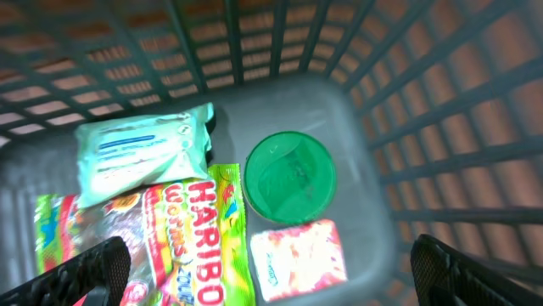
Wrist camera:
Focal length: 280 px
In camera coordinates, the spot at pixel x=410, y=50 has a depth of 191 mm.
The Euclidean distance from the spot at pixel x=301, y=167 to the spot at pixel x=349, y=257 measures 122 mm.
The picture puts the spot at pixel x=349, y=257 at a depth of 261 mm.
